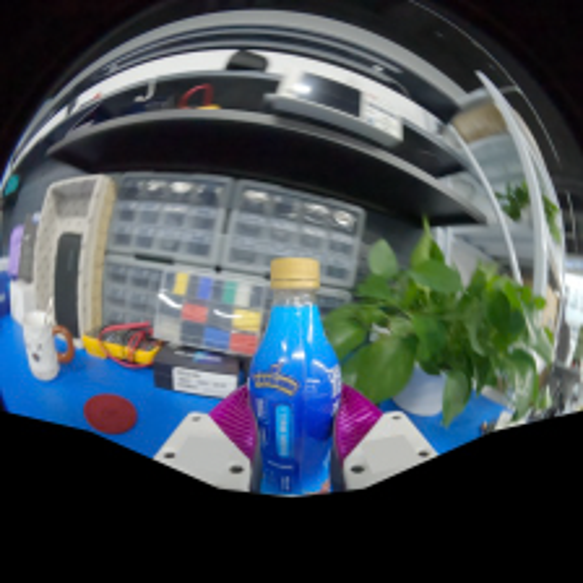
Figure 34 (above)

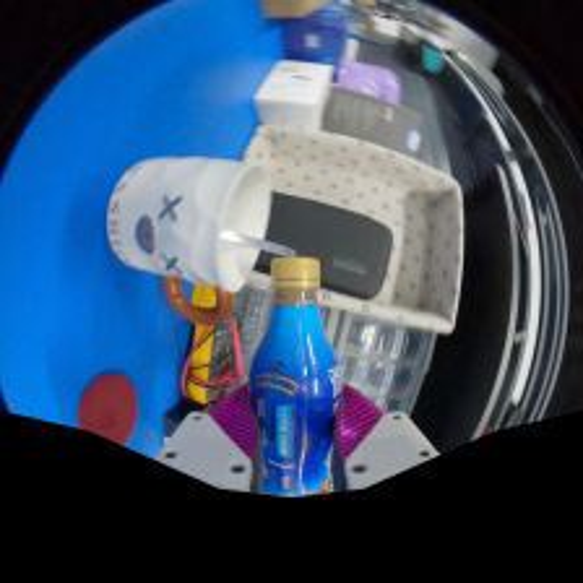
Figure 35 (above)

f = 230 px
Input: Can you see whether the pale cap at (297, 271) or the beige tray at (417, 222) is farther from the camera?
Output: beige tray
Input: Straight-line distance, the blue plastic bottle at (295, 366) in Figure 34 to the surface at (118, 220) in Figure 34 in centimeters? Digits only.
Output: 50.2
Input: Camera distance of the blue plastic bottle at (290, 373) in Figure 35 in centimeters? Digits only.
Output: 9.7
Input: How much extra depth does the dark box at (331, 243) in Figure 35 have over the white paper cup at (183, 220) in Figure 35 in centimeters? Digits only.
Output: 17.6
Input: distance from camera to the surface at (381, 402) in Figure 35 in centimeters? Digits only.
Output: 33.7
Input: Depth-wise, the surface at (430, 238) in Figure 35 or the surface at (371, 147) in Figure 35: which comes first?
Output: surface at (371, 147) in Figure 35
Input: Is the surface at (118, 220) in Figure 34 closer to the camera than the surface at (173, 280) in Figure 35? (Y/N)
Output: N.
